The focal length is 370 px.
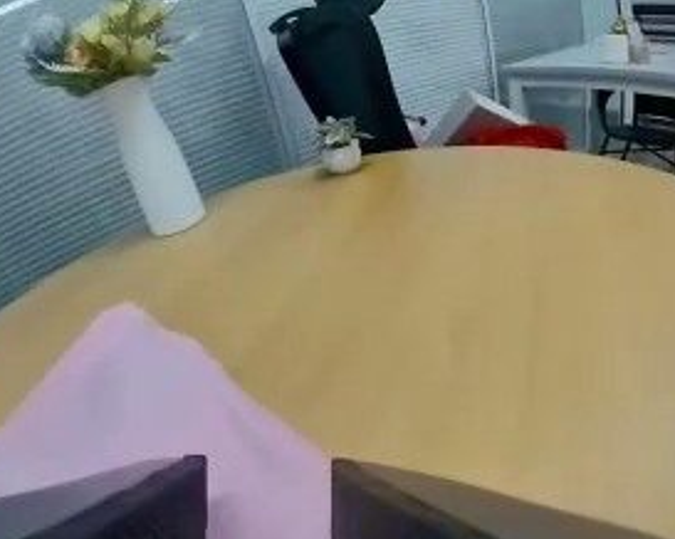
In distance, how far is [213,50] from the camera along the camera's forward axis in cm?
91.4

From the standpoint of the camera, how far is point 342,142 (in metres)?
0.552

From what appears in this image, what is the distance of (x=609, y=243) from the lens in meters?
0.290

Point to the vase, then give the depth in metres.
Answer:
(152, 159), 0.480 metres

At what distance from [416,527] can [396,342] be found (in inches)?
7.04

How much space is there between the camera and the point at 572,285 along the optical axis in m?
0.257

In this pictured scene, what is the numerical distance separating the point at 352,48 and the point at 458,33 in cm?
104.8

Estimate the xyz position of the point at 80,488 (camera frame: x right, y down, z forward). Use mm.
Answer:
(-56, 50, 64)

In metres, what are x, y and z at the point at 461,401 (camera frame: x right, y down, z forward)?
(0.068, 0.071, 0.195)

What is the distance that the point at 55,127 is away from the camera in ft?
2.443

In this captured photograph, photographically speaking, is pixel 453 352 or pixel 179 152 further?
pixel 179 152

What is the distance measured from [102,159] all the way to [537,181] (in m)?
0.968

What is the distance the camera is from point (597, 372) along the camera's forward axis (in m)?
0.191

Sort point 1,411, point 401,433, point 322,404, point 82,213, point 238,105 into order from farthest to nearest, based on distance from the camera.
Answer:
point 238,105
point 82,213
point 1,411
point 322,404
point 401,433

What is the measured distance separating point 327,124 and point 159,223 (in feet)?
0.996

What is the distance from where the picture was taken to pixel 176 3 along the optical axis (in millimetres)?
811

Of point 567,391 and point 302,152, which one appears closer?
point 567,391

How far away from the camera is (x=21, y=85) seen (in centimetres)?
65.9
